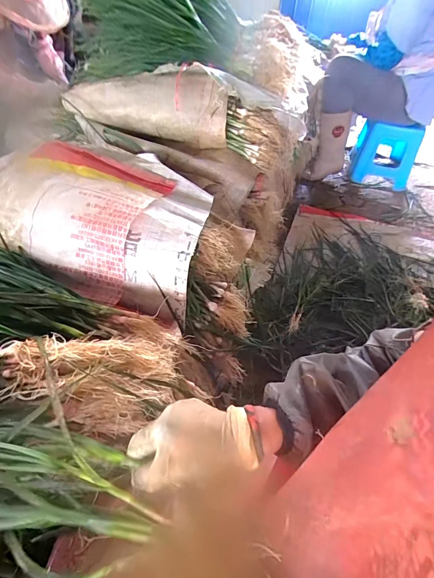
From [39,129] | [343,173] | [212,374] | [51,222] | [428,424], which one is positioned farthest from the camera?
[343,173]

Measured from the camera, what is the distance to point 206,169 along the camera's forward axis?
2.742 ft

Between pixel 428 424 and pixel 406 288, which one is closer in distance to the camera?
pixel 428 424

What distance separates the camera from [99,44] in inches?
33.97

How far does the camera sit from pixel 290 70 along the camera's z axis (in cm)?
91.9

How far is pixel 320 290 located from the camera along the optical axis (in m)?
1.060

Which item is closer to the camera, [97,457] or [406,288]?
[97,457]

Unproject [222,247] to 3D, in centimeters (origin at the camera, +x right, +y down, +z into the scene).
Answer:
(1.2, -8.7, 68.2)

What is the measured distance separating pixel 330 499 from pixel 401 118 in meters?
1.813

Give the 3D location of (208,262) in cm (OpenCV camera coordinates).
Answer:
(-1.7, -5.4, 67.1)

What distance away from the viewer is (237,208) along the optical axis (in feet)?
2.770

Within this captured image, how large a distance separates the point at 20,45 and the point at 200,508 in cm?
197.7

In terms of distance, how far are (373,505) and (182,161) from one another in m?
0.795

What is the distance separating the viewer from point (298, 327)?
0.907 meters

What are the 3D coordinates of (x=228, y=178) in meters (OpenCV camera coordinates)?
(0.030, -0.286, 0.840)

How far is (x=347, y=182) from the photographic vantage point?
5.575ft

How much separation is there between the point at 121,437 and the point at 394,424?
37.5cm

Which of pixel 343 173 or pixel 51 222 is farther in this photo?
pixel 343 173

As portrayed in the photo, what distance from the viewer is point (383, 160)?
198.7 cm

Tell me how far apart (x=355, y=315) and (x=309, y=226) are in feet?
1.631

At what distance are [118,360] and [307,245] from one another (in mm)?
975

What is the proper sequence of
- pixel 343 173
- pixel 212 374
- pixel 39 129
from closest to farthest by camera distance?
pixel 212 374
pixel 39 129
pixel 343 173

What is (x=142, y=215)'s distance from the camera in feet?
1.941
